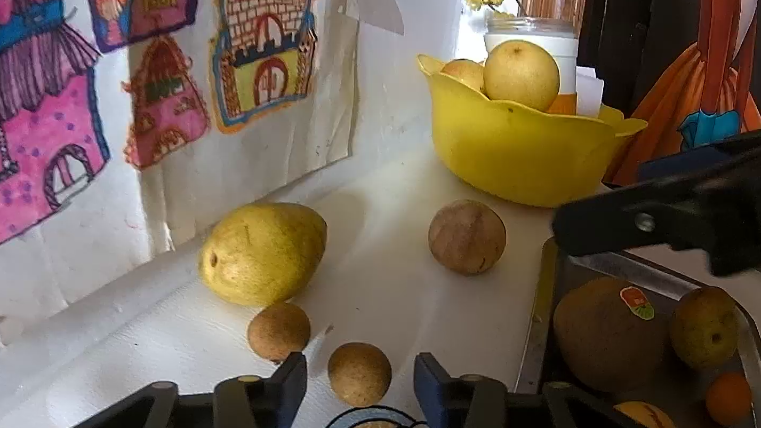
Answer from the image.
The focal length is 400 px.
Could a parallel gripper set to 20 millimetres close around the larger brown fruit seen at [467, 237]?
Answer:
No.
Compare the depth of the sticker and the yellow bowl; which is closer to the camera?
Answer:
sticker
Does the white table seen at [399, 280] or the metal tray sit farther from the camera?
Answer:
white table
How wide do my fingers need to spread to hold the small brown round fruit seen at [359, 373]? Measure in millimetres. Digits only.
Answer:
27
